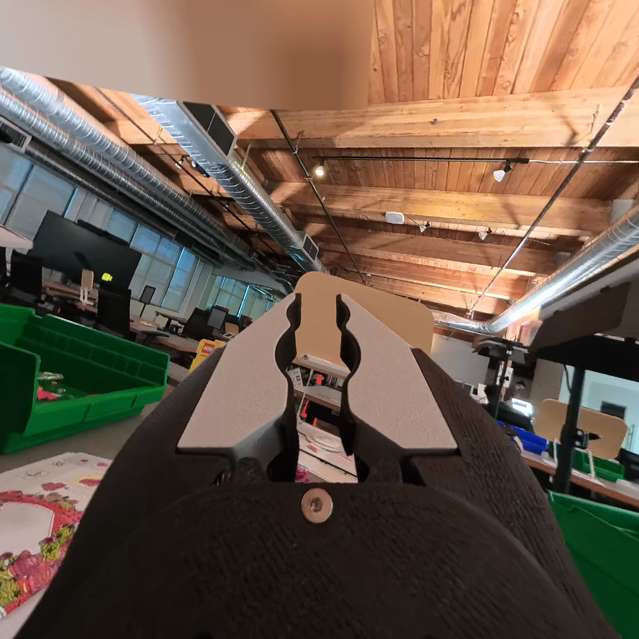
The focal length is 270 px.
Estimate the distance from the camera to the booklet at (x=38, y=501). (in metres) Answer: 0.21
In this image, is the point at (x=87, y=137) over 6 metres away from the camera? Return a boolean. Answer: false
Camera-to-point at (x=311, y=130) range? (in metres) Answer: 2.84
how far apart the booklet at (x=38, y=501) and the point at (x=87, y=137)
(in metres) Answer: 5.33
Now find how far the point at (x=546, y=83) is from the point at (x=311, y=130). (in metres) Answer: 1.99
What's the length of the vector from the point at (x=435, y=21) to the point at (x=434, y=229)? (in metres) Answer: 2.84
